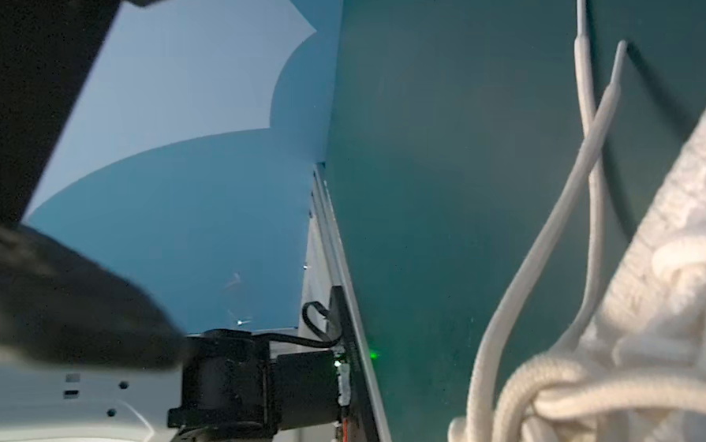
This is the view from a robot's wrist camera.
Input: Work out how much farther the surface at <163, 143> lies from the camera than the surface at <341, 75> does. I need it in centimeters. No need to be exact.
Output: The surface at <163, 143> is 12 cm farther back.
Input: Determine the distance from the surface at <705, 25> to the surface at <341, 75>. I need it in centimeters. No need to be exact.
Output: The distance is about 50 cm.
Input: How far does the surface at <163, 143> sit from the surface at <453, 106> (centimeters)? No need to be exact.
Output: About 51 cm.
